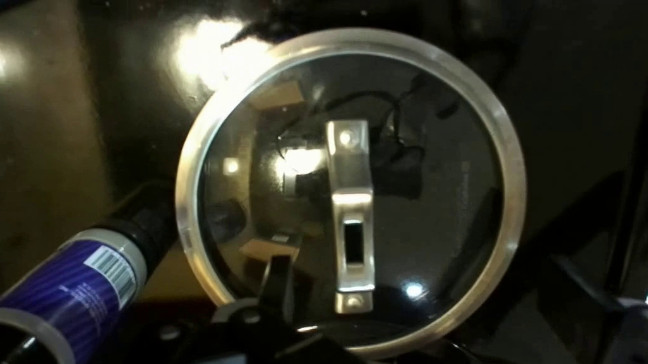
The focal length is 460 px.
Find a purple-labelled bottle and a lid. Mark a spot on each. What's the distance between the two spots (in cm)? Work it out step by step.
Purple-labelled bottle: at (19, 349), depth ≈ 16.1 cm
Lid: at (350, 168), depth ≈ 21.2 cm
Difference across the image ≈ 13.7 cm
Depth difference = 21.2 - 16.1 = 5.1 cm
Distance = sqrt(difference across the image^2 + depth difference^2) = sqrt(13.7^2 + 5.1^2) = 14.6 cm
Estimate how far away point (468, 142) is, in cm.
23.0
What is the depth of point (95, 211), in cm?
25.3
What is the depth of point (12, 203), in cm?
25.1
